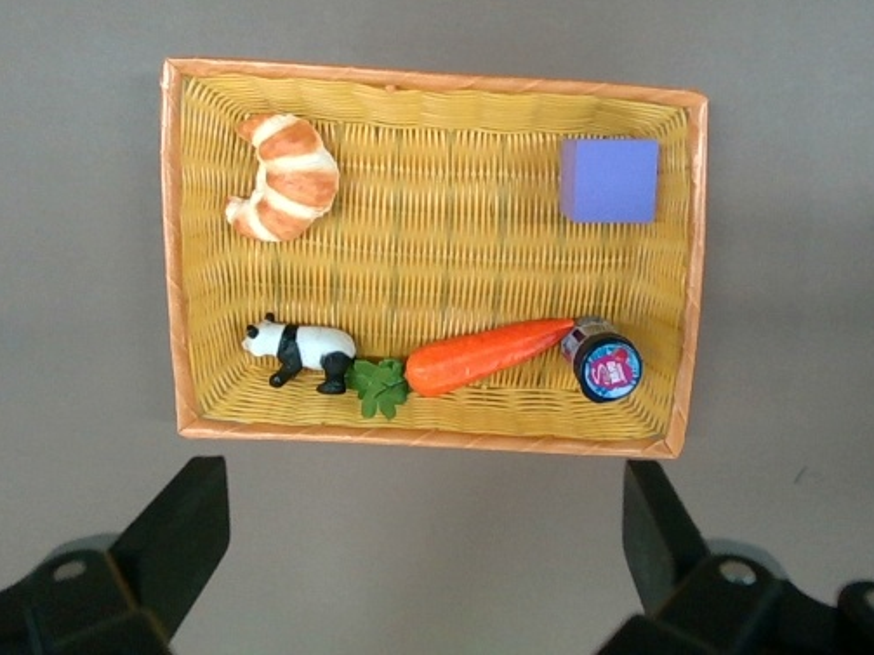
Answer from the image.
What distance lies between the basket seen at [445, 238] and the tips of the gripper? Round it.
about 40cm
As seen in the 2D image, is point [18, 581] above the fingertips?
no
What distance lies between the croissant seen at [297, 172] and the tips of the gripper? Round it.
about 37cm
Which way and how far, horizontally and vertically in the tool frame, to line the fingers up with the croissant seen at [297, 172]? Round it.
left 12cm; up 9cm
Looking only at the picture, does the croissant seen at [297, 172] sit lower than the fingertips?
no
